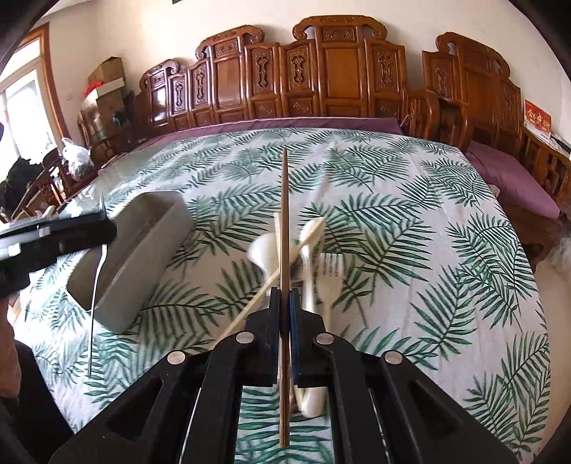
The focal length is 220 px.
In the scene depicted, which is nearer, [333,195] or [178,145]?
[333,195]

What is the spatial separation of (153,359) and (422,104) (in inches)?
36.43

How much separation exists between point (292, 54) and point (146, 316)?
1.35 m

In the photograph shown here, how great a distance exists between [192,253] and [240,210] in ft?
0.31

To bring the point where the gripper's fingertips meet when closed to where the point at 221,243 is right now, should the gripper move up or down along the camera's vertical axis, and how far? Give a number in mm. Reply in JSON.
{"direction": "up", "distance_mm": 33}

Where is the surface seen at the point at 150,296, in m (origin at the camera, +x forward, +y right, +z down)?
(0.226, -0.163, 0.068)

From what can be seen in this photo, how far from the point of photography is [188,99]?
4.083 feet

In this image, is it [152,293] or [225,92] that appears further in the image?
[225,92]

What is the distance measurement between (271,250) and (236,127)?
3.577 ft

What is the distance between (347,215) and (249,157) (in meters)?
0.28

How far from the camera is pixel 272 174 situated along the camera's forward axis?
1.269 ft

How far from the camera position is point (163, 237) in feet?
0.81

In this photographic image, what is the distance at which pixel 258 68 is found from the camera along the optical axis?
1.01m

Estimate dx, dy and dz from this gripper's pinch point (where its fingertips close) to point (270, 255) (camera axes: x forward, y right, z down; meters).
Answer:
(0.091, -0.015, -0.022)

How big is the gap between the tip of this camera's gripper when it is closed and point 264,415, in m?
0.10

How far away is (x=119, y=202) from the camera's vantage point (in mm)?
430

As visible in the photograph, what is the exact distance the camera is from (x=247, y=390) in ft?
0.48

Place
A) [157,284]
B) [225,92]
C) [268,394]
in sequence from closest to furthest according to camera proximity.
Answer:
1. [268,394]
2. [157,284]
3. [225,92]

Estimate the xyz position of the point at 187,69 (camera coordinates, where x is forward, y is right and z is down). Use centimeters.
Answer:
(112.0, -70.6, -124.7)

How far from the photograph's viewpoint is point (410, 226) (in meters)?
0.25

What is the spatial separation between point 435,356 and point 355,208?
0.21 meters

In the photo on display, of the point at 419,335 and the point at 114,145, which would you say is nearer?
the point at 419,335

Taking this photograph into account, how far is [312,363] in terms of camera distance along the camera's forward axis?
0.07m

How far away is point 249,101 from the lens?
114.4cm

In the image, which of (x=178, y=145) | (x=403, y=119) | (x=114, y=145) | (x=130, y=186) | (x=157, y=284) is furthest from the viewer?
(x=114, y=145)

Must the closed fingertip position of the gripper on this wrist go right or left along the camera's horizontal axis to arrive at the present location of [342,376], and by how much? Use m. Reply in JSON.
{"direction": "right", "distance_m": 0.018}

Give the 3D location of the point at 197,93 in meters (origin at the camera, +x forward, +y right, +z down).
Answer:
(1.205, -0.610, -1.036)
